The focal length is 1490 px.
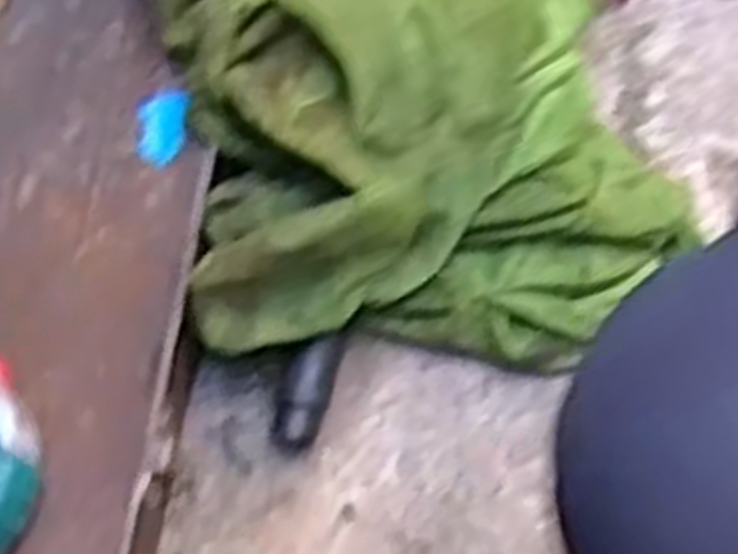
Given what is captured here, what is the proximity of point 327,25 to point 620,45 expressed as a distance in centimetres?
18.2

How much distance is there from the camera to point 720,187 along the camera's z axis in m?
0.710

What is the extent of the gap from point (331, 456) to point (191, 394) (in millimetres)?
68

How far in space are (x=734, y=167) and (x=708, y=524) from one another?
0.400 meters

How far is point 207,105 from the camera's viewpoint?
0.629 metres

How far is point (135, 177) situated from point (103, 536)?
6.09 inches

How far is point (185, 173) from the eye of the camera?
2.113ft

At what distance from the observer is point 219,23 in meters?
0.609

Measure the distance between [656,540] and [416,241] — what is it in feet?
0.957

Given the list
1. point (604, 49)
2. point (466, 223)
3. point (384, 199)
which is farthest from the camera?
point (604, 49)

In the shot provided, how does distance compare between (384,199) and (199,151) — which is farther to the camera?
(199,151)

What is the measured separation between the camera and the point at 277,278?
0.599 m

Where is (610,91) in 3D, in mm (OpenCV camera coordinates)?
(115, -89, 704)

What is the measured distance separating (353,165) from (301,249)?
44mm

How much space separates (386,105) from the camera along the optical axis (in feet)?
2.034

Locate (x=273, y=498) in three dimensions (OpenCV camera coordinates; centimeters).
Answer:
(-4.1, 9.5, 64.3)

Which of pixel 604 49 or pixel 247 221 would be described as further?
pixel 604 49

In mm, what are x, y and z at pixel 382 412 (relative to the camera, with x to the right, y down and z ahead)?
(6, 59, 651)

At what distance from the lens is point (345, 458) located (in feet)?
2.119

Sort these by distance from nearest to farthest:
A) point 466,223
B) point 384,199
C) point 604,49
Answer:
1. point 384,199
2. point 466,223
3. point 604,49

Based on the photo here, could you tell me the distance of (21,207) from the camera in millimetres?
642

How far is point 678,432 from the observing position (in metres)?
0.350
